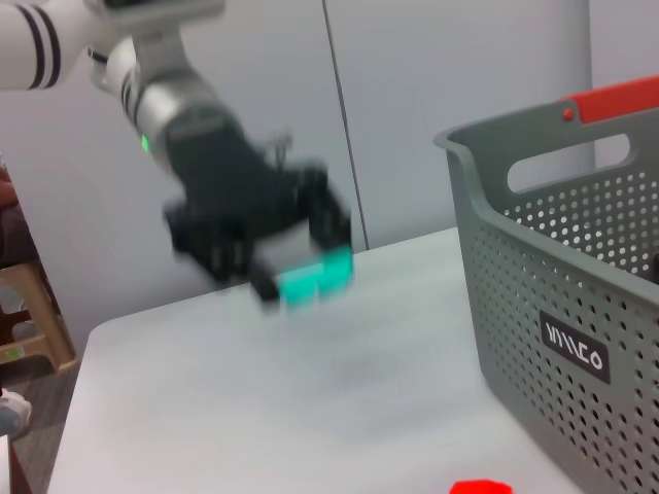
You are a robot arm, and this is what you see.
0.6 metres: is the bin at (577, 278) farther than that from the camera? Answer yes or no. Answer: no
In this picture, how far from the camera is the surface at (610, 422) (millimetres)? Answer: ~316 millimetres
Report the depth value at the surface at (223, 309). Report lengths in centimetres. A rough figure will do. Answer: ~72 centimetres
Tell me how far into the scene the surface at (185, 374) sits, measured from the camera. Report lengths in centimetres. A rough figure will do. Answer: ~59 centimetres
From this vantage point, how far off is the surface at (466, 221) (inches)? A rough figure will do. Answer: ~17 inches
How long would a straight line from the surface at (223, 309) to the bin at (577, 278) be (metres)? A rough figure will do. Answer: ~0.48 metres
